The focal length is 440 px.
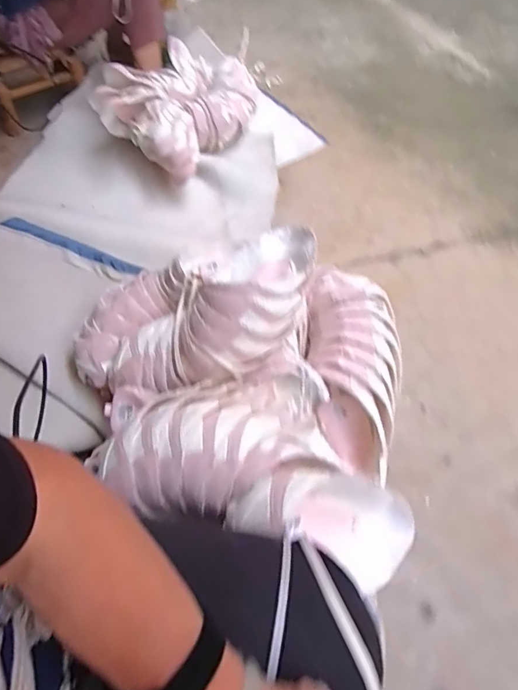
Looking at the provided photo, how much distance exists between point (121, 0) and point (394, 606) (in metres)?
1.492

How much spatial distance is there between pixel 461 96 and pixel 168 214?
3.679 ft

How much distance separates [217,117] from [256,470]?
37.41 inches

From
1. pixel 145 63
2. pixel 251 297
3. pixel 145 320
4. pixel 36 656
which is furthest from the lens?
pixel 145 63

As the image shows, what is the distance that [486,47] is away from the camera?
1780mm

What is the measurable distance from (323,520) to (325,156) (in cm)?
104.2

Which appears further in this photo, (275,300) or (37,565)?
(275,300)

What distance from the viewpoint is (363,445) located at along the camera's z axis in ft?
2.781

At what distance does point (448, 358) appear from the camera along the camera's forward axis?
1.027m

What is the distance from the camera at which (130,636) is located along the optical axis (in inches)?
12.16

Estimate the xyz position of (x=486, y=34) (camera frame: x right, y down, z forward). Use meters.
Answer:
(1.033, -1.427, 1.914)

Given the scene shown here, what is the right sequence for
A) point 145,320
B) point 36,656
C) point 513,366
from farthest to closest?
point 513,366
point 145,320
point 36,656

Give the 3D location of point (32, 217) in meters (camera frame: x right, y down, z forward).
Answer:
(-0.607, -0.342, 1.064)

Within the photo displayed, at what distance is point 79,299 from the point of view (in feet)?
3.267

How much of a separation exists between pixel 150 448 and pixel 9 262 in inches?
25.60

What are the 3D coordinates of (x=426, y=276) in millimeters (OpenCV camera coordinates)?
(385, -180, 1107)

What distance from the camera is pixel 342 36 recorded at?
67.94 inches

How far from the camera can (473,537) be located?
2.803 ft

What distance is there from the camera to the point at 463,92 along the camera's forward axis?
1489mm

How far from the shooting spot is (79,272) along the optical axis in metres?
0.986

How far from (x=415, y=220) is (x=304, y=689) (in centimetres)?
109.8

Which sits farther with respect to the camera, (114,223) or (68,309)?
(114,223)

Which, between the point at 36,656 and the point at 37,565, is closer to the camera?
the point at 37,565
